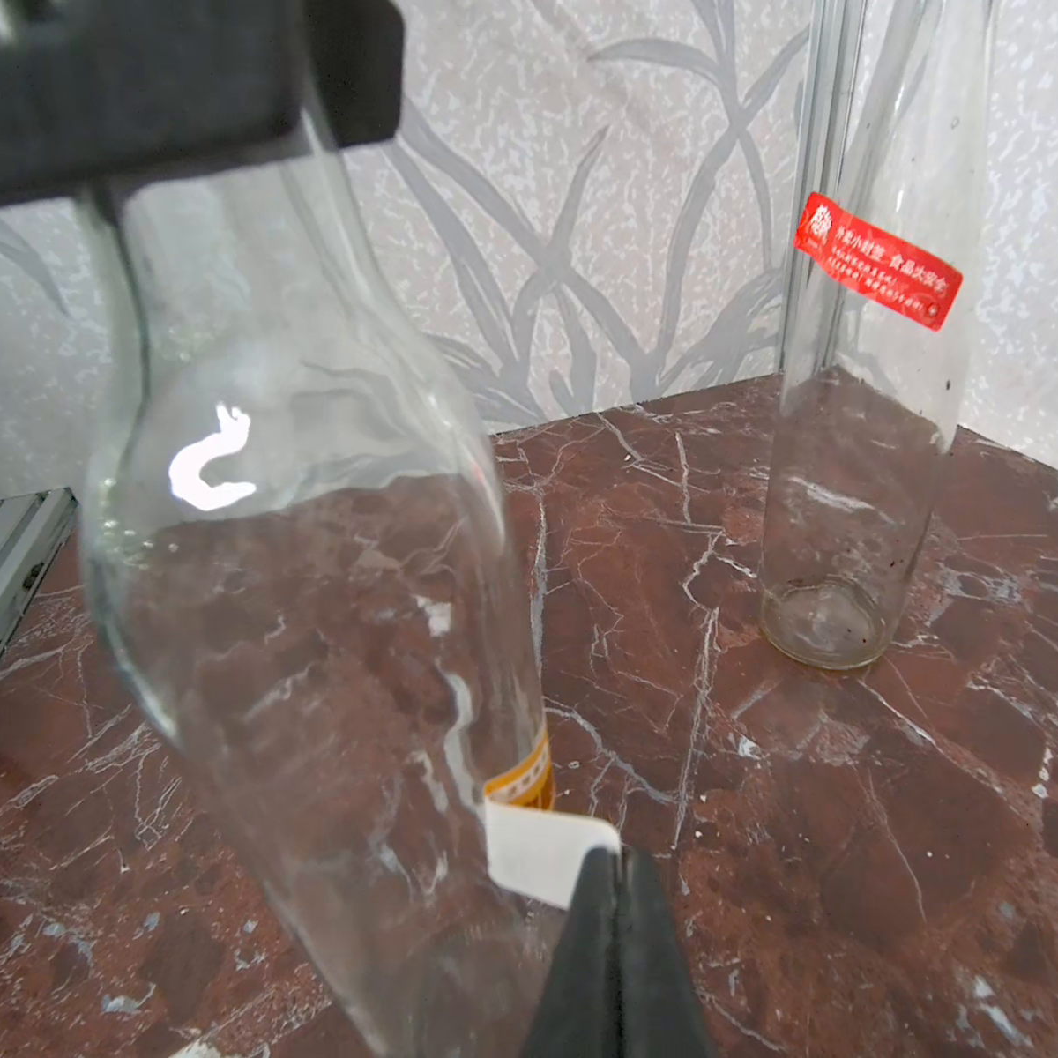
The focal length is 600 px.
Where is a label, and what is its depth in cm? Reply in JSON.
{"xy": [876, 266], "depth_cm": 21.6}
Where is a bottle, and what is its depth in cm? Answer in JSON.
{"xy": [876, 324], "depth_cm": 22.4}
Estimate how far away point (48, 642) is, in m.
0.343
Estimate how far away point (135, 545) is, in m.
0.070
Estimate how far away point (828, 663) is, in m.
0.303
